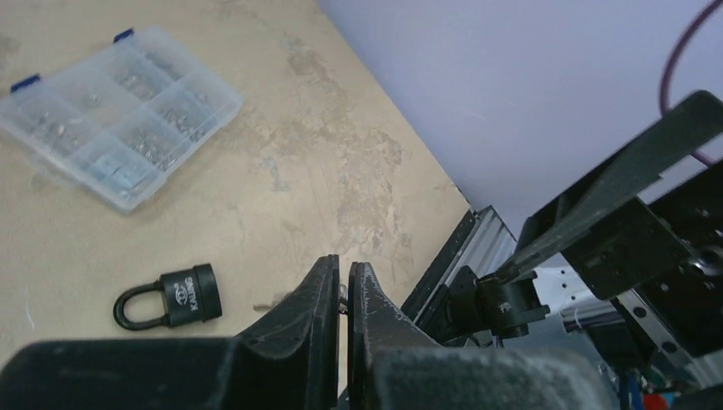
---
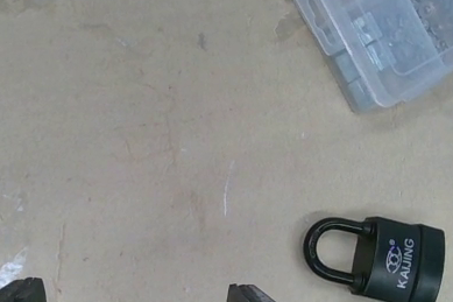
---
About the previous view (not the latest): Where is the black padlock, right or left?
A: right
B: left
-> B: left
